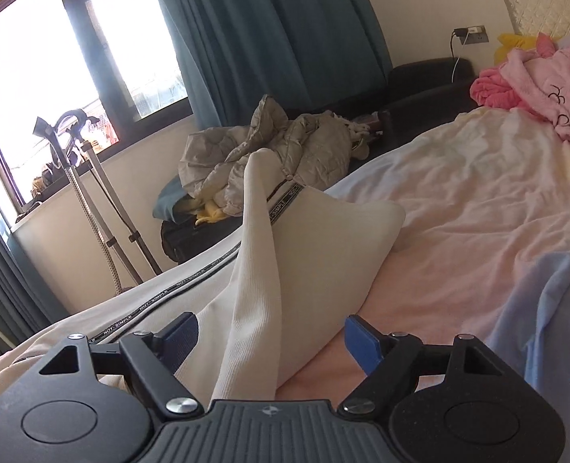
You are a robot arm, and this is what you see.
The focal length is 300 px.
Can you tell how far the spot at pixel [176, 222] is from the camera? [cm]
113.7 centimeters
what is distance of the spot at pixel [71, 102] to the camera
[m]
1.226 meters
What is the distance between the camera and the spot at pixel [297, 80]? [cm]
140.3 centimeters
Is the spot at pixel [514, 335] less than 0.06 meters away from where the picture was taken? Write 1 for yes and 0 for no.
0
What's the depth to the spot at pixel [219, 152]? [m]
1.137 meters
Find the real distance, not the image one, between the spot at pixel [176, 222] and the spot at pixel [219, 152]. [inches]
12.7 inches
